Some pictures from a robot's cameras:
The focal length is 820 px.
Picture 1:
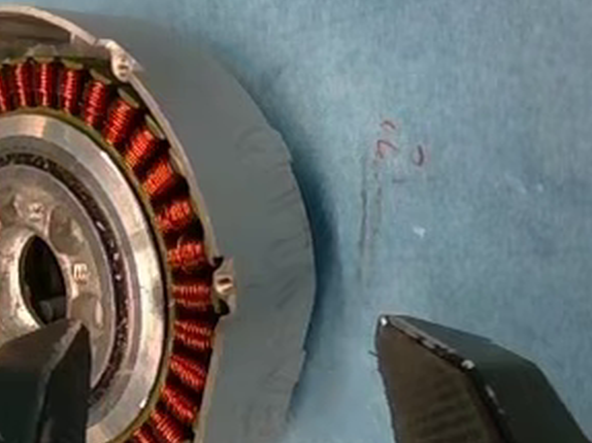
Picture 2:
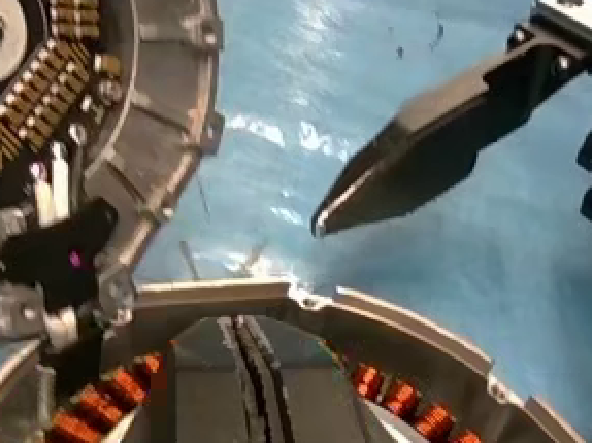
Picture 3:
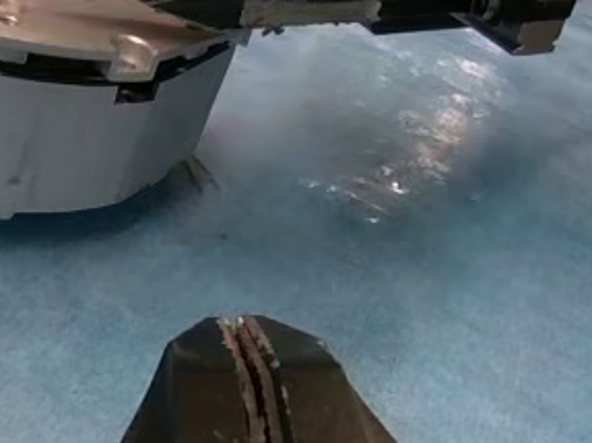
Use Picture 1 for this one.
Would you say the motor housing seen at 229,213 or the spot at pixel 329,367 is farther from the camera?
The spot at pixel 329,367.
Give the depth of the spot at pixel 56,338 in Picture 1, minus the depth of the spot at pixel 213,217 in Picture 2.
-11.2 cm.
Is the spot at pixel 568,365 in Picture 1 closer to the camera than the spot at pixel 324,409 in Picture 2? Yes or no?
No.
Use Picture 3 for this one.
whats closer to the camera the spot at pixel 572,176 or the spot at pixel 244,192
The spot at pixel 244,192.
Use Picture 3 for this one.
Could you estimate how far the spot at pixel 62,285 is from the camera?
12.7 cm.
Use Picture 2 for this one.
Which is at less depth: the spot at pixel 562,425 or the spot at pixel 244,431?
The spot at pixel 244,431.
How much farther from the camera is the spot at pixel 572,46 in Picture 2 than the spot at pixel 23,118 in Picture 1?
7.5 cm.
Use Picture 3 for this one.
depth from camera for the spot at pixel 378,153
21.1 cm.
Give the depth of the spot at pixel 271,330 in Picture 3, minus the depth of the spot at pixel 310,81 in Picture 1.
-4.7 cm.
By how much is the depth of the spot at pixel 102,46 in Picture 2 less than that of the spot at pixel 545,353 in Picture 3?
3.2 cm.
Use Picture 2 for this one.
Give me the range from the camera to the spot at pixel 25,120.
12.1 cm.
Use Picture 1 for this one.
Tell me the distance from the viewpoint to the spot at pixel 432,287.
12.7 cm.
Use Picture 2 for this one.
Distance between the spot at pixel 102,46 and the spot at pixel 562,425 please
9.6 cm.
